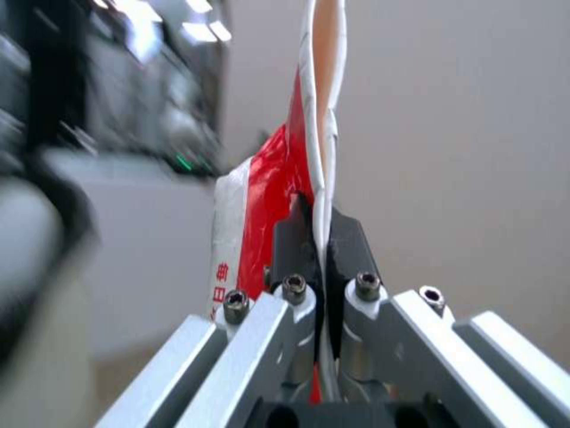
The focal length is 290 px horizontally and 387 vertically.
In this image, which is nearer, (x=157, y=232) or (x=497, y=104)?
(x=157, y=232)

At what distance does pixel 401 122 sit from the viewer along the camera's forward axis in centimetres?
141.2

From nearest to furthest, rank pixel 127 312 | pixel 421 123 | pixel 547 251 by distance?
1. pixel 127 312
2. pixel 547 251
3. pixel 421 123

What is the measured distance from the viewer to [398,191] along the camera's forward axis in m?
1.43

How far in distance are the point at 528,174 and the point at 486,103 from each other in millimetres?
260

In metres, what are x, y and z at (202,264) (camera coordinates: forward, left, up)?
(1.014, 0.291, -0.132)

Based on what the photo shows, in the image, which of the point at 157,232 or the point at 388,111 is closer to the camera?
the point at 157,232

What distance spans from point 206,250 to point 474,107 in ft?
3.83

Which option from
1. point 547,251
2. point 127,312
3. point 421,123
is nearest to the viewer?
point 127,312

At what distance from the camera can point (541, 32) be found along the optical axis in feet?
3.45

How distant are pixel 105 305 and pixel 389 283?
4.063ft

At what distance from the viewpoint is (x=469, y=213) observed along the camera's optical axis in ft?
4.03

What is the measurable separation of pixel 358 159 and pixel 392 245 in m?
0.39

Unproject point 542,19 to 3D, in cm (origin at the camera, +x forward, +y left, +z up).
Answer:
(104.8, -93.5, 53.0)

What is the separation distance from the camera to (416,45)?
4.423 ft

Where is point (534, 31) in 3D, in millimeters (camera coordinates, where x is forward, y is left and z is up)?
(1064, -921, 507)

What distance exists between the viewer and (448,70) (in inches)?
49.64

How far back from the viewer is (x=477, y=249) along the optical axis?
1.21 m

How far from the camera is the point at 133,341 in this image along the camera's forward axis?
881mm

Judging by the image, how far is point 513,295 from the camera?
3.713 ft

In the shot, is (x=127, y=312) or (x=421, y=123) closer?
(x=127, y=312)

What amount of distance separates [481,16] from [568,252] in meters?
0.75

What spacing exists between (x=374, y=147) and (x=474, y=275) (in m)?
0.64
